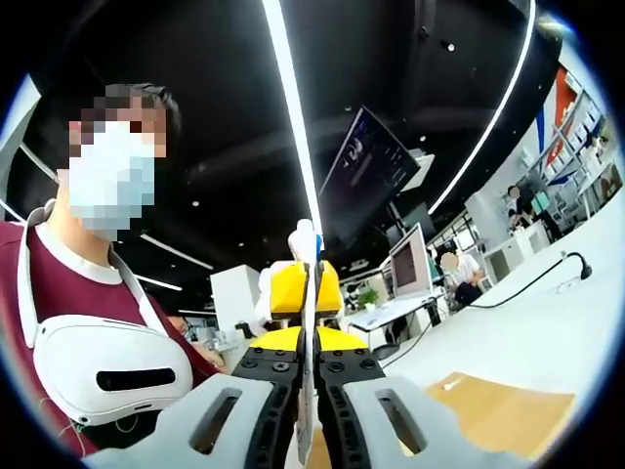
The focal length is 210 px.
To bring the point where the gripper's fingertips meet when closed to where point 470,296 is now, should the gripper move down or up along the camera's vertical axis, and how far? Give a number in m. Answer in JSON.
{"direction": "down", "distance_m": 0.609}

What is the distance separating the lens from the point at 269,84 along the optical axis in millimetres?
1748

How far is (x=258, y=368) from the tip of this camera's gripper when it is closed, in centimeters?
6.7

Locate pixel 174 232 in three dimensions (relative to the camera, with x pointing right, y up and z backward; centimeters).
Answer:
(-258.5, 6.6, -334.7)

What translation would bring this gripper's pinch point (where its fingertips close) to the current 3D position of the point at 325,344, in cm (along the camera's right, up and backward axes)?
(-0.3, 0.3, 3.9)

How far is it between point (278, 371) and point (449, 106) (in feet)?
12.691

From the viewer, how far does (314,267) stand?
0.130 metres

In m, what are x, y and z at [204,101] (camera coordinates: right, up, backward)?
(-1.137, 1.462, -1.678)

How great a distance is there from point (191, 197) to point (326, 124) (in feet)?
7.546

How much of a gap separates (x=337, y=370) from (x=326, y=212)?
1116mm

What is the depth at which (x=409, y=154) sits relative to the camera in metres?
0.590

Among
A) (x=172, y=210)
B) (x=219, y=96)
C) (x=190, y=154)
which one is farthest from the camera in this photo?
(x=172, y=210)

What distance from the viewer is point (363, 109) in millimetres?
693

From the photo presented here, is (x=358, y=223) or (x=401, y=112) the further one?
(x=401, y=112)

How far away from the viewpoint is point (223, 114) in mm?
1916

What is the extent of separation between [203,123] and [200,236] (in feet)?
7.953

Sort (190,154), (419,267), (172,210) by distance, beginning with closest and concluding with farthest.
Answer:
(419,267)
(190,154)
(172,210)

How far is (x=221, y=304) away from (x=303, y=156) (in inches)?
144.15

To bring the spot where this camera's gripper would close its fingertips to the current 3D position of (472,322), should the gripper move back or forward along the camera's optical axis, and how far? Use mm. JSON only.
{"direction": "forward", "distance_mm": 272}

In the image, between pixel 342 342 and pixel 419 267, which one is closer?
pixel 342 342

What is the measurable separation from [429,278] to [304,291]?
0.603 metres

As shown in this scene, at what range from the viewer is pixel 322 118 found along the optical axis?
7.831ft

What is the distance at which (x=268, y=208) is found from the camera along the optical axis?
358.9 cm

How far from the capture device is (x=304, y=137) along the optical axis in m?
1.984

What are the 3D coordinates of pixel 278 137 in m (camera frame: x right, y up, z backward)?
(-0.390, 1.261, -2.416)

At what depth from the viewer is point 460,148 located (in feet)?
10.494

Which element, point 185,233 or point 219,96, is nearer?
point 219,96
